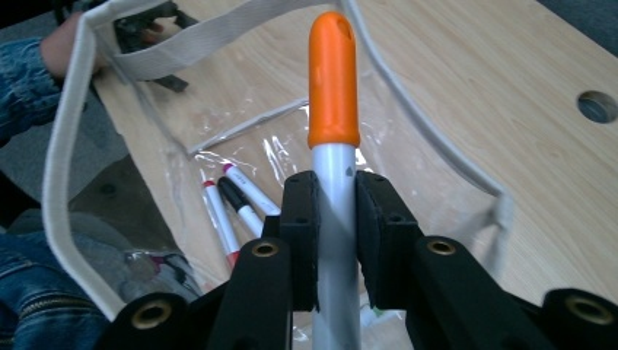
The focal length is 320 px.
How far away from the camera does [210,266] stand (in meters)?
0.335

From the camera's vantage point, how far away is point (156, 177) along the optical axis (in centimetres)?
37.5

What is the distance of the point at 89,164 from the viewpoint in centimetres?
107.7

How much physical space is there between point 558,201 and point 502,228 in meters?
0.289

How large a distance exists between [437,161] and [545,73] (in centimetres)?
20.4

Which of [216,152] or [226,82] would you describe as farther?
[226,82]

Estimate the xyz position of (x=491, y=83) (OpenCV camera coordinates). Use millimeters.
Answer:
(239, -119, 411)

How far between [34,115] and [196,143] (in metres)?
0.217

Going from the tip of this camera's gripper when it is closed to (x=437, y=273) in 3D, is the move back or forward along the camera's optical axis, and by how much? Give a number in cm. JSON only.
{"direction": "back", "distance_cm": 5.1}

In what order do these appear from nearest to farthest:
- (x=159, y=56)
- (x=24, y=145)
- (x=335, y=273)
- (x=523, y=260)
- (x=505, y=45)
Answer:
(x=335, y=273), (x=159, y=56), (x=523, y=260), (x=505, y=45), (x=24, y=145)

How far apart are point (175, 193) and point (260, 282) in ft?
1.114

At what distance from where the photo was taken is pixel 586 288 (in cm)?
31.7

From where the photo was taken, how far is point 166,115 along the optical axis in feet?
1.337

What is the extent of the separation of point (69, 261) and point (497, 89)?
0.467 m

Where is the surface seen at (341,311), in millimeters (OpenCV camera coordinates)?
(10, 39, 91)

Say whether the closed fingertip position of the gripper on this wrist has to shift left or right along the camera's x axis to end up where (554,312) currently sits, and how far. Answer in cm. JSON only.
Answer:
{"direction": "right", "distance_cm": 3.5}

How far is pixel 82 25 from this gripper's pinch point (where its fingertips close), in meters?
0.178

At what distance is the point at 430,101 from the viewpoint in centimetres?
40.4

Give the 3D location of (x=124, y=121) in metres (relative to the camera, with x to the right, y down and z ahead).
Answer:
(-0.237, -0.068, 0.406)

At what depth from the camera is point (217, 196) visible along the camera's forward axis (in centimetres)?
35.1

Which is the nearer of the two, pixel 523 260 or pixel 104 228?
pixel 523 260

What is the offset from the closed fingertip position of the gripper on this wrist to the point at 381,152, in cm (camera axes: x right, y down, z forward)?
(7.8, -3.3, 26.7)

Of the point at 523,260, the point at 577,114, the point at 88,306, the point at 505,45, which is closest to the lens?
the point at 88,306

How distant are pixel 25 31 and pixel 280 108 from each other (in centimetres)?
155.5

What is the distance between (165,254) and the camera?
1.239 ft

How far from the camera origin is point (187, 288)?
329 mm

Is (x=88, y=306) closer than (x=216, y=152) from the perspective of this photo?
Yes
